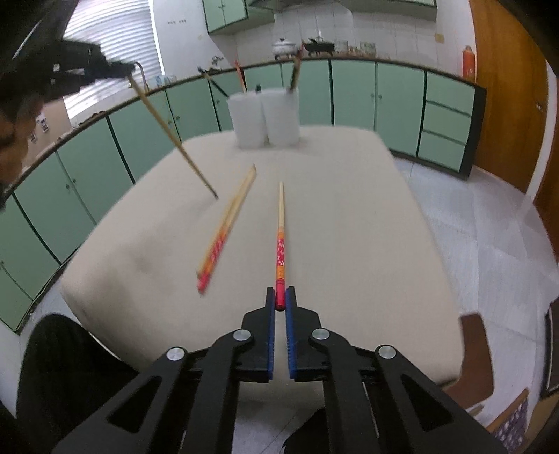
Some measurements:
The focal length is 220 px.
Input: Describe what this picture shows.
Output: A kitchen with green cabinets and a long pale table, with several thin sticks lying on it and a white holder with more sticks at its far end.
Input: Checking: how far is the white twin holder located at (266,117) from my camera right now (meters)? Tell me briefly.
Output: The white twin holder located at (266,117) lies at roughly 0.399 m from the camera.
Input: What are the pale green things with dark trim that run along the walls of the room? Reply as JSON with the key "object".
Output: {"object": "cabinets"}
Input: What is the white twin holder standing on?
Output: The white twin holder is standing on the table.
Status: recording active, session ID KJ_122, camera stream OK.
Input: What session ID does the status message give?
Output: The session ID is KJ_122.
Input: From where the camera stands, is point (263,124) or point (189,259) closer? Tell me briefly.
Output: Weighing point (263,124) against point (189,259) for camera distance, the nearer is point (189,259).
